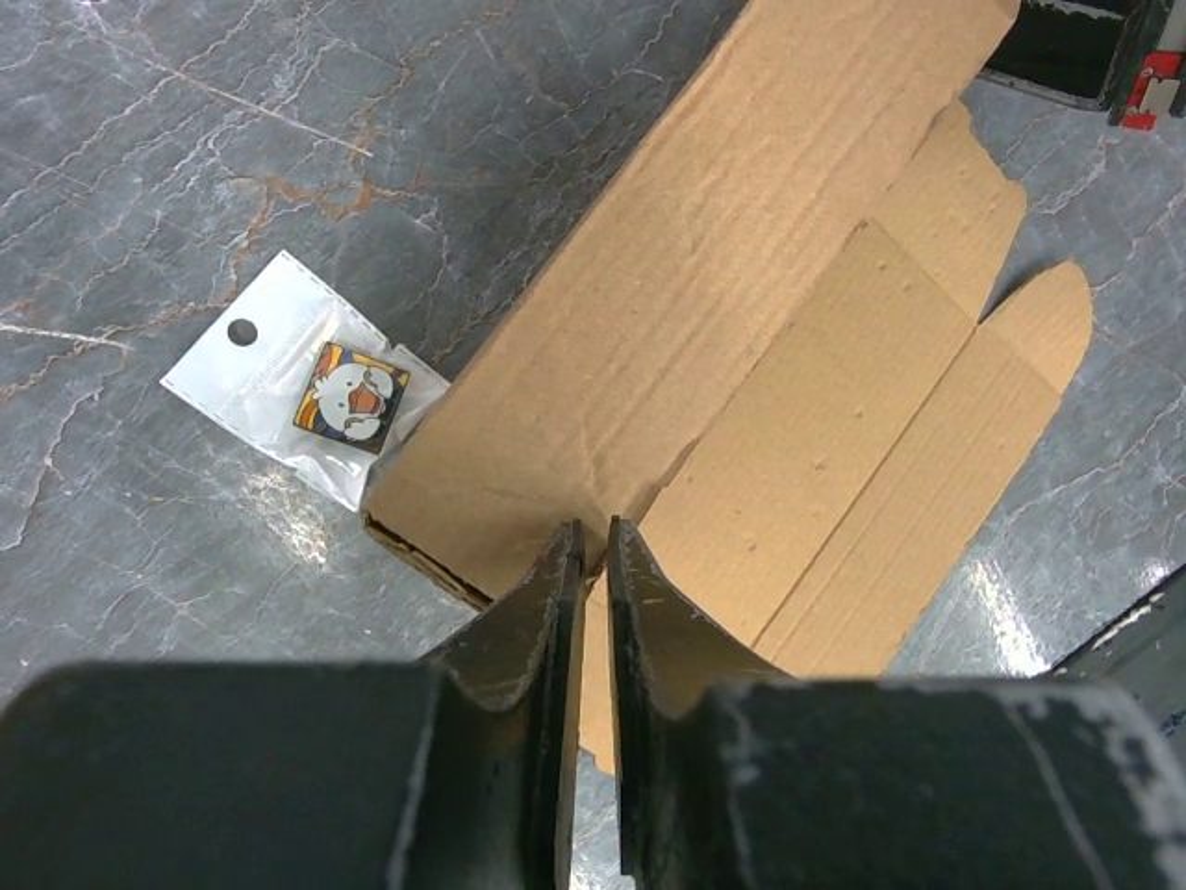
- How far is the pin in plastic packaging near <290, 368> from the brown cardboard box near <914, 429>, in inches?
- roughly 8.6in
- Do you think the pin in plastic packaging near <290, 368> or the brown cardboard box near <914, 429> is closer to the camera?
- The pin in plastic packaging is nearer the lens.
